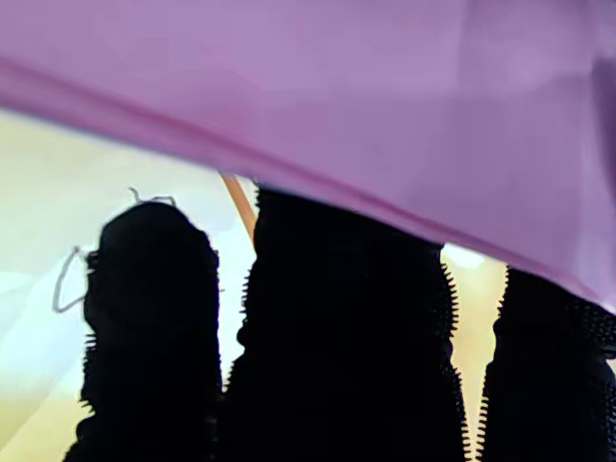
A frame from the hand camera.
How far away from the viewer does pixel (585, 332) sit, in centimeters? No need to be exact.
10 cm

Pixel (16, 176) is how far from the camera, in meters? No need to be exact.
0.42 m

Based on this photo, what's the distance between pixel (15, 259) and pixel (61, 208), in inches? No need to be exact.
2 in

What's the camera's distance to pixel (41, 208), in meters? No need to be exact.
0.42 m

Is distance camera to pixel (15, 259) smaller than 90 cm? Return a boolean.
True

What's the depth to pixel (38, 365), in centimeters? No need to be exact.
40 cm

